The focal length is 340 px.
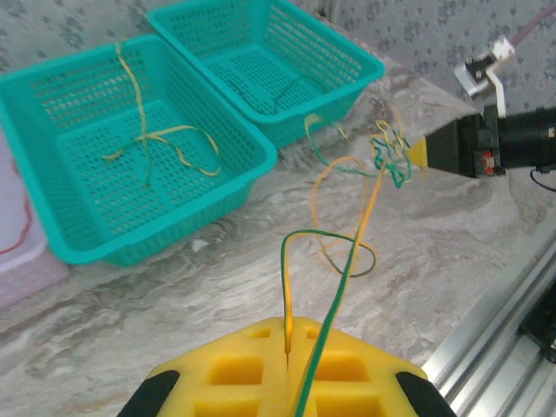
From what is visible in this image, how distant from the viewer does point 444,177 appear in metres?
0.556

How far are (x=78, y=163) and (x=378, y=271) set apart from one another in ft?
1.542

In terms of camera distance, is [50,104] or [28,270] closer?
[28,270]

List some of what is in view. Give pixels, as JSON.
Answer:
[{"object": "knot", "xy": [390, 158]}, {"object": "green-and-yellow cable", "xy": [286, 276]}]

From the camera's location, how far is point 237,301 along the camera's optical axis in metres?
0.416

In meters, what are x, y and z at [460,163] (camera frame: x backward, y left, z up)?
(-0.360, -0.189, 0.048)

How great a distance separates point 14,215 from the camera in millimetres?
460

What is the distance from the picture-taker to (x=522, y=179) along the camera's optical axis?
1.852 feet

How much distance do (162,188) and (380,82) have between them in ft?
1.574

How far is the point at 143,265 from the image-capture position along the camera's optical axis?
435 millimetres

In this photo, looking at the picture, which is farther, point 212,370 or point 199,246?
point 199,246

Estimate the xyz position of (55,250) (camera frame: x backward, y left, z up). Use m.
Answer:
(-0.327, 0.220, -0.040)

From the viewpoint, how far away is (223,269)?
43.9 centimetres

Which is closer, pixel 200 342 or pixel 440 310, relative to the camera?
pixel 200 342

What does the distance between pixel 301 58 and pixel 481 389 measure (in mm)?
599

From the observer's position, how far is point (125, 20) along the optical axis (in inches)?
23.52

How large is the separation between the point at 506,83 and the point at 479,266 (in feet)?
1.384

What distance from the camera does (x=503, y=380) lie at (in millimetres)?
383
